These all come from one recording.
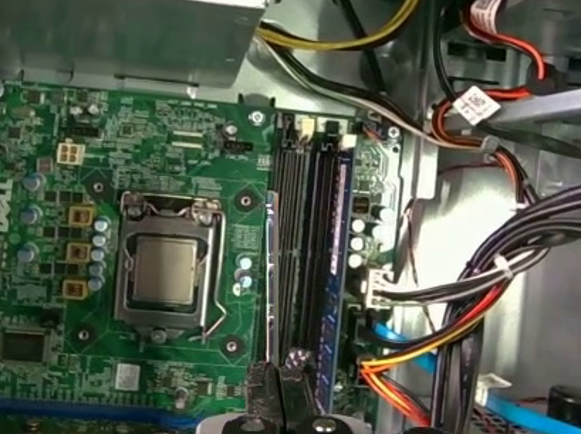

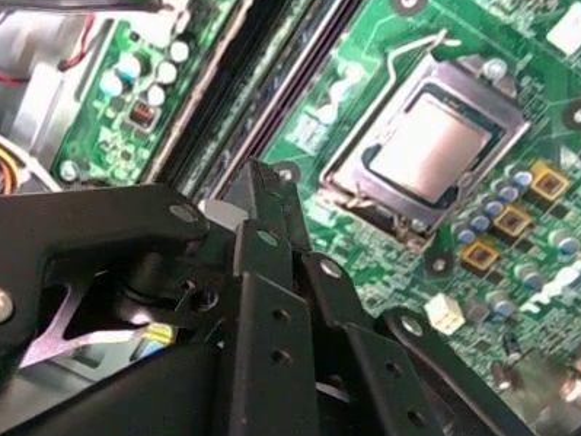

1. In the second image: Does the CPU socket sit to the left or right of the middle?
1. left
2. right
2.
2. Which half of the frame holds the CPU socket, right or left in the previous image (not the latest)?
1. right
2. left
2.
